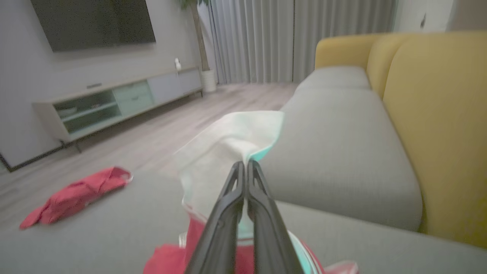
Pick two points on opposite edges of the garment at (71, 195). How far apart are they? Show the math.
Physical size ≈ 7.1 cm
Edges: (67, 186), (80, 210)
Size in pixels = √((80 − 67)² + (210 − 186)²) = 27 px
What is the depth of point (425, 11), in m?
1.43
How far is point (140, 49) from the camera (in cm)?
249.8
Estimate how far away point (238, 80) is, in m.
4.03
